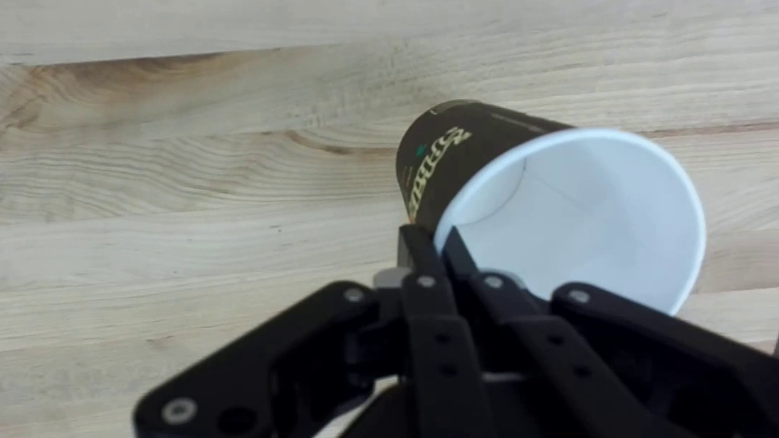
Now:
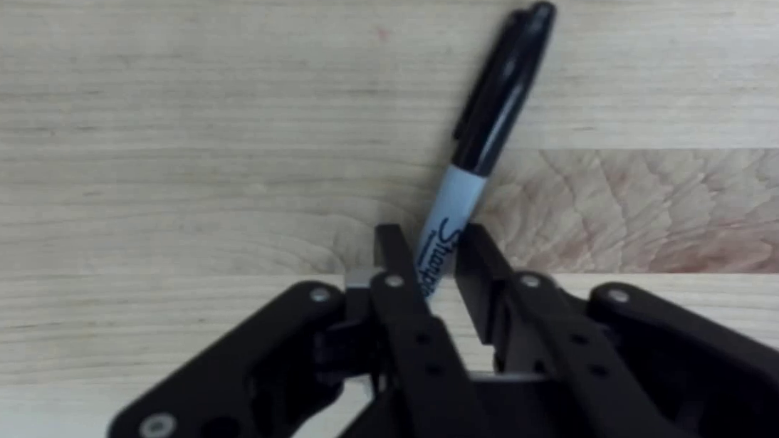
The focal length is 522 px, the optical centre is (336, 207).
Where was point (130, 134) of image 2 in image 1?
out of view
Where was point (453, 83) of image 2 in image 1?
out of view
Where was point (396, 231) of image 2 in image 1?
on the gripper
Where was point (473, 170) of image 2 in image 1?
out of view
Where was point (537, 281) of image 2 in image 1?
on the gripper
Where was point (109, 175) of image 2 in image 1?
out of view
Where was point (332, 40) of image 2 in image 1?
out of view
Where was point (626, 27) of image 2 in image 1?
out of view
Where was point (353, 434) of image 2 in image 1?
on the gripper
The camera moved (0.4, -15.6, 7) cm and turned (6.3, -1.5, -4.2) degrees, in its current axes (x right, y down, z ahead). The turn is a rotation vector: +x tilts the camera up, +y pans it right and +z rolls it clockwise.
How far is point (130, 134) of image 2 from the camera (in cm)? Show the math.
Match in image 1: out of view, so can't triangulate
Estimated depth ≈ 16.2 cm
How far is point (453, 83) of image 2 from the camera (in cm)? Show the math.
Match in image 1: out of view, so can't triangulate
Estimated depth ≈ 15.7 cm
